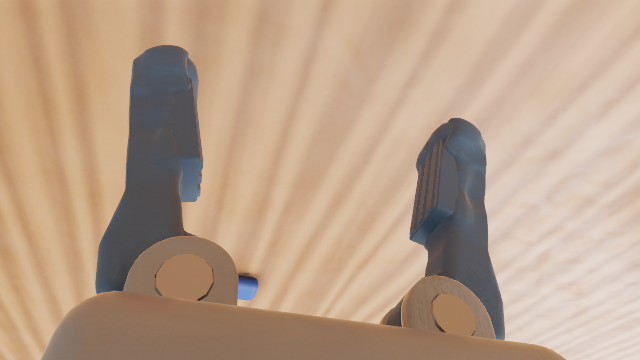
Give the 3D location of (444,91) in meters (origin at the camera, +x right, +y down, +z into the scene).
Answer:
(0.076, -0.054, 0.236)

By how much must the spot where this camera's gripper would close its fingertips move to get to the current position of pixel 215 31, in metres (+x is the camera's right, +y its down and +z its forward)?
(-0.056, -0.059, 0.087)

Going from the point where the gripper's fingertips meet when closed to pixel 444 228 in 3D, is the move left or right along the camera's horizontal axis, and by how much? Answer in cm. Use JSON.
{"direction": "right", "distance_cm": 3.2}

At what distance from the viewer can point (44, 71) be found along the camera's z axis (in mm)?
226

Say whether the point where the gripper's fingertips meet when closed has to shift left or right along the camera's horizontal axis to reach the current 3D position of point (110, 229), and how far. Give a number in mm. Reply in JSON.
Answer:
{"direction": "left", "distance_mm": 37}

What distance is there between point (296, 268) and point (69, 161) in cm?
21.8

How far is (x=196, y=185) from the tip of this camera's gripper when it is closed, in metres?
0.048

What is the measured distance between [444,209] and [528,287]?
0.389 metres

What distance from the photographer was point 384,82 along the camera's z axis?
0.758 ft

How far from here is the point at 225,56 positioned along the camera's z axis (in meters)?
0.219

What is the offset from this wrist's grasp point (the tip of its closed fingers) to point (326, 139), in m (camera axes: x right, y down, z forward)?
(0.005, -0.006, 0.143)

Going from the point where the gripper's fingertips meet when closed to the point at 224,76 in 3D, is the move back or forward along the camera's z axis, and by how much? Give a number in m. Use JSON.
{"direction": "forward", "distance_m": 0.107}

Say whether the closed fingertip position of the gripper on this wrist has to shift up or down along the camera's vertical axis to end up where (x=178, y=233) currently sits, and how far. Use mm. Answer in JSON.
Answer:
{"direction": "down", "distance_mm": 32}

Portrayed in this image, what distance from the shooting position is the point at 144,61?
0.097 m

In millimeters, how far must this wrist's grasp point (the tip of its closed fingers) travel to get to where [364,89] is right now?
122

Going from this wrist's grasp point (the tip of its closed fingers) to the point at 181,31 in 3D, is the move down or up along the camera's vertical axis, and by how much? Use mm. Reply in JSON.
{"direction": "up", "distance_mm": 59}

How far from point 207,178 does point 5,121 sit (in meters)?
0.133

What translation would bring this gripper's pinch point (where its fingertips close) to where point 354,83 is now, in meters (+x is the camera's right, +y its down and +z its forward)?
(0.021, -0.037, 0.110)

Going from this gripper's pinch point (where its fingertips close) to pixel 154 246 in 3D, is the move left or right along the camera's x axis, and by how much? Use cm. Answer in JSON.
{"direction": "left", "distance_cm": 2.8}

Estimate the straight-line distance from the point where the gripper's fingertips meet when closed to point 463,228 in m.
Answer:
0.056
